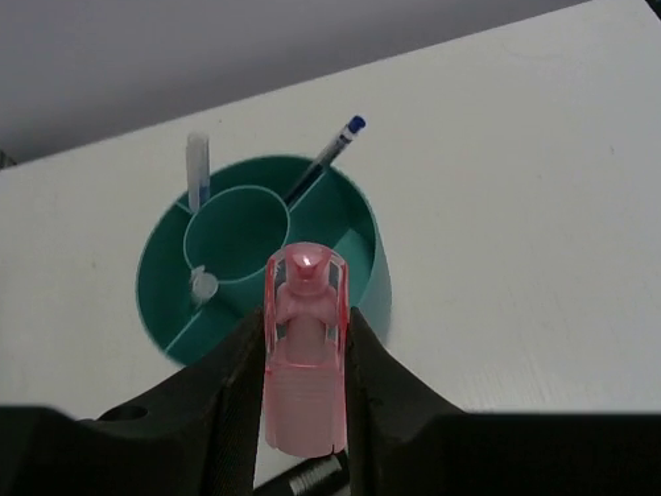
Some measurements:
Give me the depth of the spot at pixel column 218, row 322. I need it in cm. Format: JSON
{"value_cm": 29.8}
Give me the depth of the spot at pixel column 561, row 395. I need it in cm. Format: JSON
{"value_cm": 31.3}
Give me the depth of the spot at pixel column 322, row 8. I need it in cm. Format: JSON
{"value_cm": 49.0}
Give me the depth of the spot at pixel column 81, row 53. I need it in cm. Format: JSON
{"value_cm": 49.4}
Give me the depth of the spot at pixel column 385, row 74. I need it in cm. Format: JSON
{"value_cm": 49.0}
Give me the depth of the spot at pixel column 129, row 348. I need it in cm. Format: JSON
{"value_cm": 40.0}
